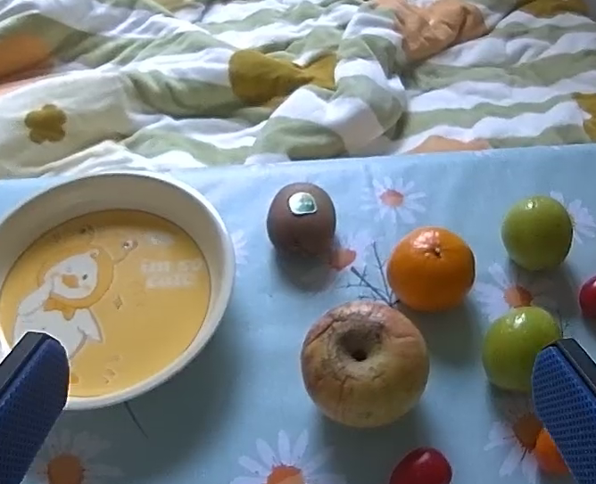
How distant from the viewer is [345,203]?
44.3 centimetres

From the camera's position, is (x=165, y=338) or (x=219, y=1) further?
(x=219, y=1)

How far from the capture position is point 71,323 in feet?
1.181

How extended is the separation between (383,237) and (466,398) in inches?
5.65

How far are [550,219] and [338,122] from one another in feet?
1.227

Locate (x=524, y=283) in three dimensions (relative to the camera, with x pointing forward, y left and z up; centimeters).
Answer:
(38.7, -16.8, -3.3)

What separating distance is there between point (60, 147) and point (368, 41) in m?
0.520

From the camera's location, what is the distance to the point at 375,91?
0.752m

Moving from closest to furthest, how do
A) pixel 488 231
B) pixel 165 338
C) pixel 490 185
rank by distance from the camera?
pixel 165 338, pixel 488 231, pixel 490 185

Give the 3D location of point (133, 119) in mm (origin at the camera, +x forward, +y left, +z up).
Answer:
(795, 251, 182)

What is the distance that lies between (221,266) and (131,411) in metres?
0.114

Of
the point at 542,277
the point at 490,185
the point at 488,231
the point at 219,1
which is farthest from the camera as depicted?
the point at 219,1

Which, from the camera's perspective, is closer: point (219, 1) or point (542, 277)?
point (542, 277)

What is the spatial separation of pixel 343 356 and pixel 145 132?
0.596m

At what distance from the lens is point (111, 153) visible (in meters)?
0.757

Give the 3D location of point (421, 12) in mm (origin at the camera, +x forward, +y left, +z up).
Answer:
(979, -241, 440)

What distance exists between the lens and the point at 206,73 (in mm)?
820

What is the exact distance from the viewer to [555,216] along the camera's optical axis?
363 millimetres

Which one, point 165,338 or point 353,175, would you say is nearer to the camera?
point 165,338

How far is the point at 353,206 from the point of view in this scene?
44.1cm

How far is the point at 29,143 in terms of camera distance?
0.748 meters

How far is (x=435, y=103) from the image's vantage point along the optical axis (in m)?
0.848

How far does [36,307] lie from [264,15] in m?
0.848
